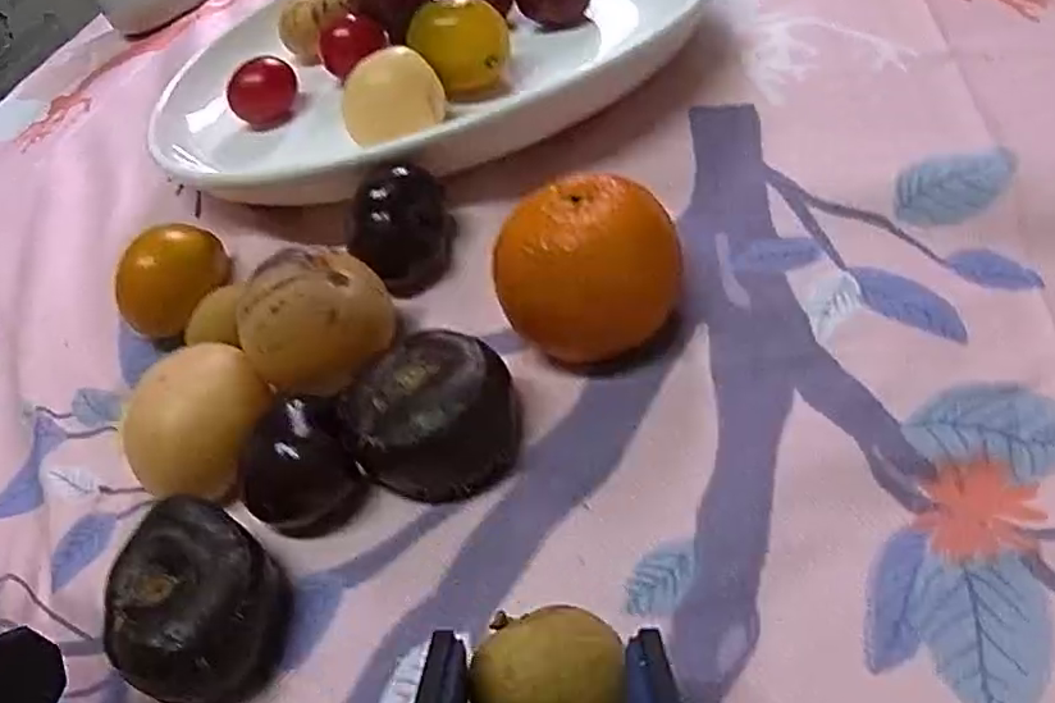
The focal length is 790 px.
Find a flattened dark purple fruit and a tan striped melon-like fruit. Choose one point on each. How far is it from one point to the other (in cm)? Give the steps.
Flattened dark purple fruit: at (430, 415), depth ≈ 17.0 cm
Tan striped melon-like fruit: at (315, 322), depth ≈ 18.5 cm
Offset in the image plane ≈ 4.0 cm
Depth offset = 18.5 - 17.0 = 1.5 cm
Straight-line distance = sqrt(offset in the image plane^2 + depth offset^2) = sqrt(4.0^2 + 1.5^2) = 4.3 cm
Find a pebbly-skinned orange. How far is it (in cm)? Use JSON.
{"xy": [588, 268], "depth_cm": 17.2}
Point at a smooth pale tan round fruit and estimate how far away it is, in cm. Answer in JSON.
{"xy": [193, 418], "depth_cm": 18.0}
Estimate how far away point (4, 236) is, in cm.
35.3
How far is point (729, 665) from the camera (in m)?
0.14
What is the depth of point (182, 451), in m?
0.18
